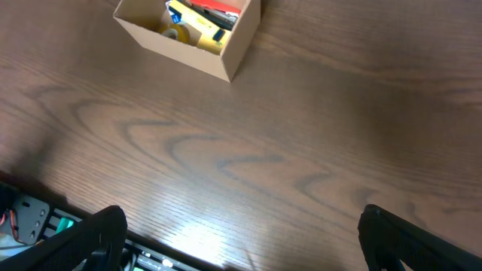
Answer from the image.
[request] What's the fingertip-to-target distance if the target is the box at (141,15)?
[reply] Around 43.5 cm.
